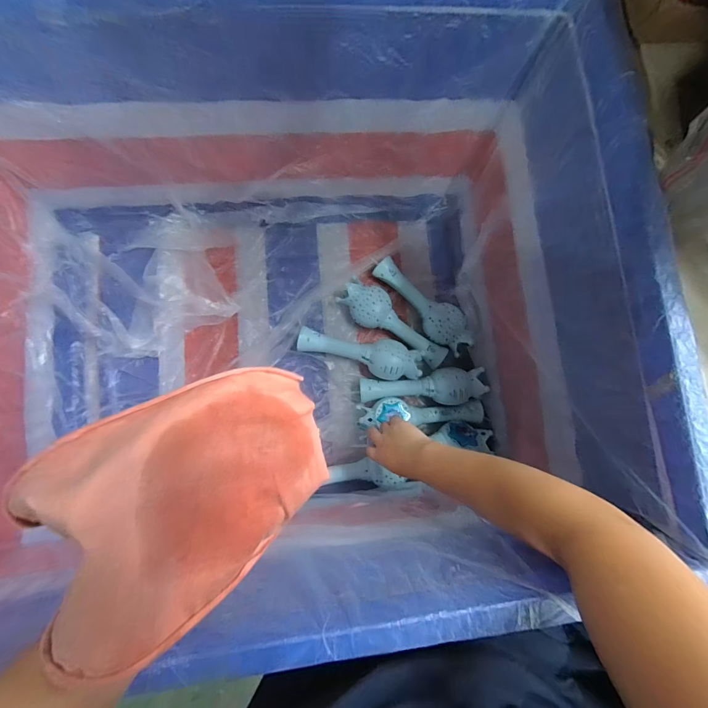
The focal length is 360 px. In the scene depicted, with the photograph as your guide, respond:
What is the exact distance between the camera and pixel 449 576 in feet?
1.05

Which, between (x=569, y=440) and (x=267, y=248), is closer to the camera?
(x=569, y=440)

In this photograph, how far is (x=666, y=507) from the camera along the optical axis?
0.34m

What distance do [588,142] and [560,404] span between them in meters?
0.31

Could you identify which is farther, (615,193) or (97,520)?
(615,193)

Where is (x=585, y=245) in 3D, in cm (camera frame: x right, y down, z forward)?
(26.7, -12.5, 41.3)

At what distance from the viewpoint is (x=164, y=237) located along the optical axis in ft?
2.24

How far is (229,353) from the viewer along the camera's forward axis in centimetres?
68.7

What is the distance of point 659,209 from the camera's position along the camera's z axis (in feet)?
1.11

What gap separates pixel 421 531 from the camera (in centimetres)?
40.8

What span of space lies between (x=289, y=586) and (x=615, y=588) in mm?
254

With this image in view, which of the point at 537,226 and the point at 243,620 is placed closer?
the point at 243,620

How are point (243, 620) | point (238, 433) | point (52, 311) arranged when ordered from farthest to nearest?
point (52, 311) > point (243, 620) > point (238, 433)

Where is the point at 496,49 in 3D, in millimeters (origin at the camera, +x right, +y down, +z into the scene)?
(171, -366, 431)

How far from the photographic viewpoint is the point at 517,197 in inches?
20.81

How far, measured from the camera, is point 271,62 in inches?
16.41

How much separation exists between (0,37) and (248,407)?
48.3 cm

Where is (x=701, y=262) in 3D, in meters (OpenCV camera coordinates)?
(0.321, -0.085, 0.331)

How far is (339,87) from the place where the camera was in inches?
18.01

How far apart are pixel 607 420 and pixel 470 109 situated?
0.46m

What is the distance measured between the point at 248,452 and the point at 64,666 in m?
0.13

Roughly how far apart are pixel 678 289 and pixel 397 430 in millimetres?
346

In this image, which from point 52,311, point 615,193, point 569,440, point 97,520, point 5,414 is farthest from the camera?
point 52,311
